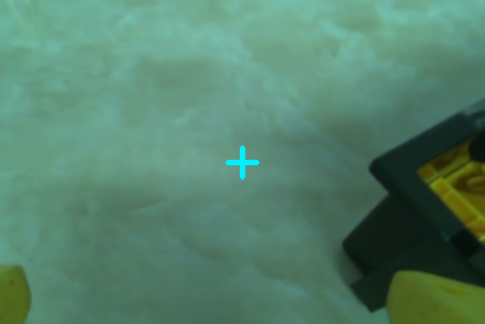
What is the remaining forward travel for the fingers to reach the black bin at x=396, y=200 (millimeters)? The fingertips would draw even with the black bin at x=396, y=200 after a forward move of 32 millimeters.
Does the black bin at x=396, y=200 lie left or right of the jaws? Measured against the claw, the black bin at x=396, y=200 lies right.
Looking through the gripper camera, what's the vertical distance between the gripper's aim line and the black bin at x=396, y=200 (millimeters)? The up/down offset of the black bin at x=396, y=200 from the tool axis, in the tool frame, is 6 millimeters up.
